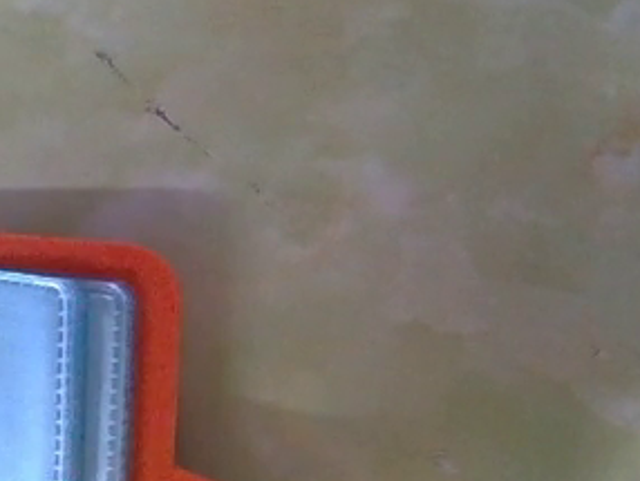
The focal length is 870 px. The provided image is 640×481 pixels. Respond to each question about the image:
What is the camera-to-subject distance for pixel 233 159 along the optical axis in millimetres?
129

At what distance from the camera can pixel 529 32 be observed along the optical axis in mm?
123

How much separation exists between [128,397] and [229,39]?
0.182ft

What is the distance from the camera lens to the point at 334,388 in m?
0.128

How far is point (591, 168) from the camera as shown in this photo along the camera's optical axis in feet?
0.402

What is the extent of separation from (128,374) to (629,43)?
0.084 metres

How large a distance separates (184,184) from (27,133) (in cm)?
2.7

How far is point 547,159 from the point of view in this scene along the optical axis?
12.3 centimetres

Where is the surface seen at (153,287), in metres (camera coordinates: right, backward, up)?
(-0.025, -0.131, -0.007)

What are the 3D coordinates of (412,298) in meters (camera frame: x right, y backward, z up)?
(0.013, -0.126, -0.008)

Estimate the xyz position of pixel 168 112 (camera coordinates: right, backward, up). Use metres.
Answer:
(-0.023, -0.131, 0.019)

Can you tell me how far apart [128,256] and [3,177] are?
0.025m

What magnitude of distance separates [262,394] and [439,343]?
0.089ft

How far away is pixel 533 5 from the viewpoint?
0.403 ft

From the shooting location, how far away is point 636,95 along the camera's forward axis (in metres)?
0.121

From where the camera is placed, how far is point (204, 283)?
131 millimetres

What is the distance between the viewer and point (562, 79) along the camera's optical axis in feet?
0.402

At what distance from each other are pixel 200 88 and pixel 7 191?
1.39 inches
